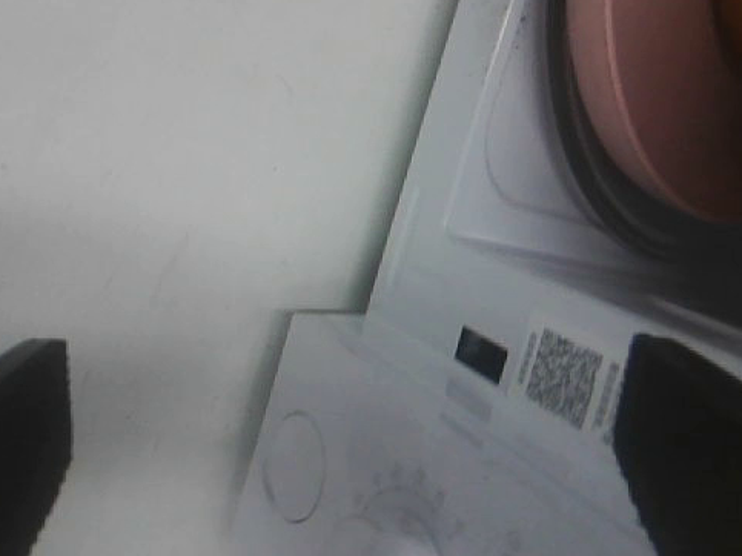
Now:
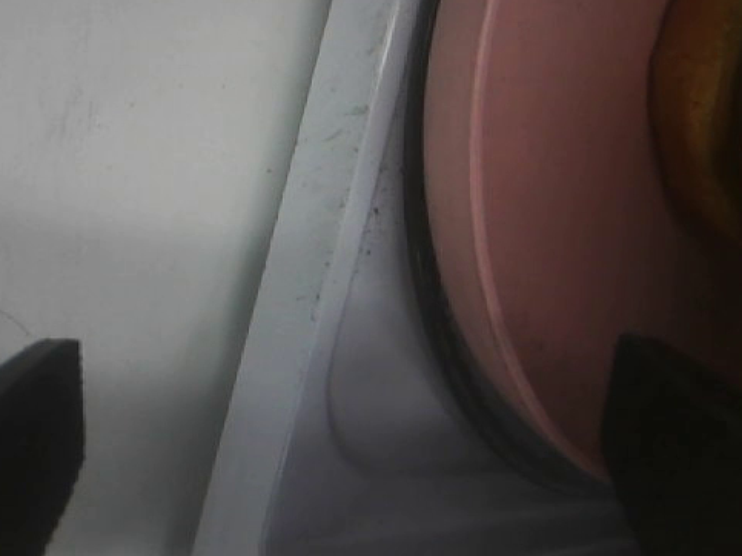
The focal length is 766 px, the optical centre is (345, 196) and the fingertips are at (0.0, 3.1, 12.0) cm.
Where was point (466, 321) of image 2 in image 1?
[590, 81]
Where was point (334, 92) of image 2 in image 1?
out of view
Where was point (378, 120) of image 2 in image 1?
out of view
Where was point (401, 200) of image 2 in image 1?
[541, 12]
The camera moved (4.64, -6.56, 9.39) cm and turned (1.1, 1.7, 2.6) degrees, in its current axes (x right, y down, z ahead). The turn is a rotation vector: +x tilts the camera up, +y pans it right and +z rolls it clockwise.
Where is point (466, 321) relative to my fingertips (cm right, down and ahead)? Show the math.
Same point in image 1: (590, 81)
Lens distortion: small
Corrected for the turn = (590, 81) rotated by (-1.1, -1.7, -2.6) degrees = (559, 87)
Shift in y = 87 - 321 = -234 px
Pixels from centre = 87 - 196 = -109 px
Depth = (focal length * move down - pixels from centre * move ahead) / shift = (766 * (-6.56) - (-109) * 9.39) / (-234) = (-5024.96 - (-1023.51)) / (-234) = -4001.45 / (-234) = 17.1 cm
Right of the camera = (x - centre x) * depth / focal length = (466 - 345) * 17.1 / 766 = 2.7 cm
Down from the camera = (y - centre y) * depth / focal length = (321 - 196) * 17.1 / 766 = 2.8 cm
From the fingertips = (right, down, depth) - fingertips = (2.7, 2.8, 17.1) - (0.0, 3.1, 12.0) = (2.7, -0.3, 5.1) cm
If I closed now, would that point be between the fingertips? no
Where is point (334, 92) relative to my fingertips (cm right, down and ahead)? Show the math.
Same point in image 1: out of view, so can't triangulate
Depth by eye ~ 19.5 cm
Right of the camera = (x - centre x) * depth / focal length = (334 - 345) * 19.5 / 766 = -0.3 cm
Down from the camera = (y - centre y) * depth / focal length = (92 - 196) * 19.5 / 766 = -2.6 cm
From the fingertips = (right, down, depth) - fingertips = (-0.3, -2.6, 19.5) - (0.0, 3.1, 12.0) = (-0.3, -5.7, 7.5) cm
If I closed now, would that point be between the fingertips? no
